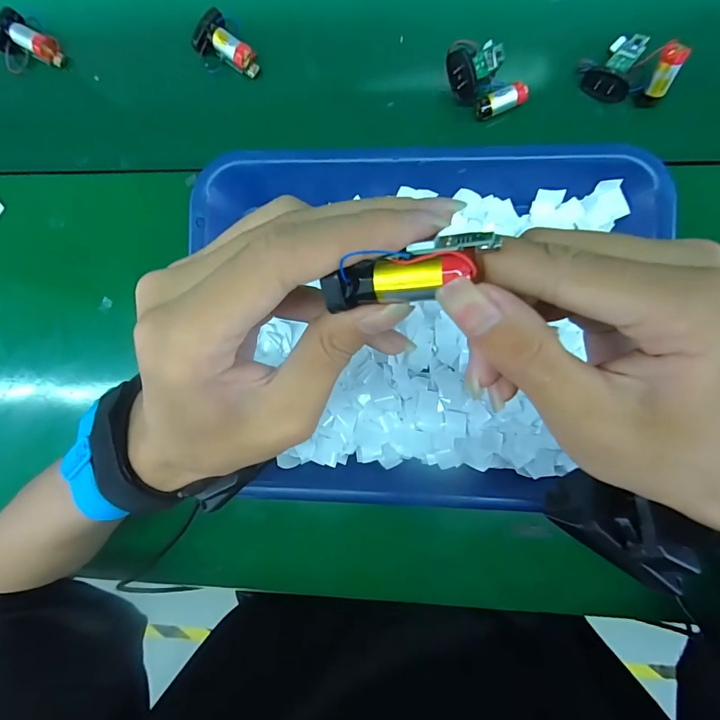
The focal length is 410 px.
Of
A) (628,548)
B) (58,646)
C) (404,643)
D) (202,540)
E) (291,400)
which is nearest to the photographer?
(291,400)

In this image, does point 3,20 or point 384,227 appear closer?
point 384,227

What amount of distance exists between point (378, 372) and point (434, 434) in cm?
6.3

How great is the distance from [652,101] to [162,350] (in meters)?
0.379

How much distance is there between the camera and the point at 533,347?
0.383 ft

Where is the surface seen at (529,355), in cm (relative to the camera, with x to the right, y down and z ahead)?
(4.8, -0.1, 11.7)

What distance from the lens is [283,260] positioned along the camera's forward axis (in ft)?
0.354

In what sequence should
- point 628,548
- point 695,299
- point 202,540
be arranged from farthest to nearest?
point 202,540 → point 628,548 → point 695,299

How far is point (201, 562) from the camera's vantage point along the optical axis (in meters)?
0.327

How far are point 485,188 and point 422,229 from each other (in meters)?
0.223

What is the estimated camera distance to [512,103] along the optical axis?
1.012ft

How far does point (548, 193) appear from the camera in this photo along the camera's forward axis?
309 millimetres

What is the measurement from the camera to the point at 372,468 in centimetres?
31.6

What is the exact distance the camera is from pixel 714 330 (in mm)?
105

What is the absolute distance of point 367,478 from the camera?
1.039 feet

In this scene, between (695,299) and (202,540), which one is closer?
(695,299)

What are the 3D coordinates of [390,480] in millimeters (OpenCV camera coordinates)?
(23, 92, 316)

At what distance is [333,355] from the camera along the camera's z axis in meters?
0.142

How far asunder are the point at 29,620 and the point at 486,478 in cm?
30.3

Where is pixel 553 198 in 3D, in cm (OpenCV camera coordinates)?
(14.5, -12.1, 30.9)

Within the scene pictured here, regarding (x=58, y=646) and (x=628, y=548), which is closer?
(x=628, y=548)

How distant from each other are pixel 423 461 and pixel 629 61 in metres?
0.328

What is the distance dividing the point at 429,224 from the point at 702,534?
6.52 inches
